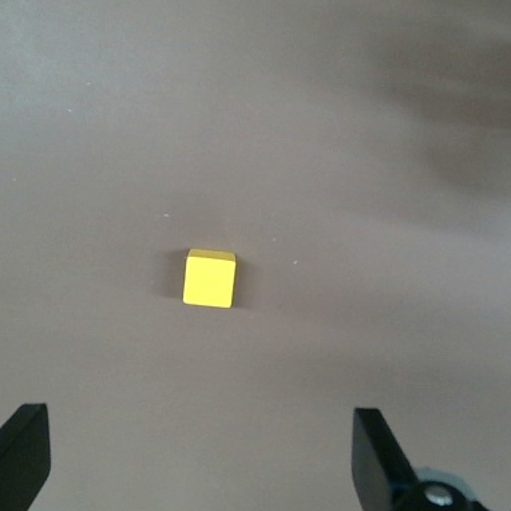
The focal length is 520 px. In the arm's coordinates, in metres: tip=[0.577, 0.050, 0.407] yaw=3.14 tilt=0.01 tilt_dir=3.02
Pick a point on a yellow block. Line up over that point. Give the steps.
Yellow block: at (208, 286)
Where the gripper would land: (221, 242)
Offset right in the picture ≈ -0.015 m
Offset up in the picture ≈ -0.039 m
Picture right, in the arm's axes = (cos(yaw), sin(yaw)) = (cos(3.14), sin(3.14)) = (-1.000, 0.002)
Picture up, in the arm's axes = (-sin(yaw), cos(yaw)) = (-0.002, -1.000)
Move = offset right * picture right + offset up * picture up = -0.015 * (-1.000, 0.002) + (-0.039) * (-0.002, -1.000) = (0.015, 0.039) m
New position = tip + move = (0.577, 0.050) + (0.015, 0.039) = (0.592, 0.089) m
Length of the move = sqrt(0.015^2 + 0.039^2) = 0.042 m
Lined up before the move (within 0.02 m)? 0.042 >= 0.02, so no
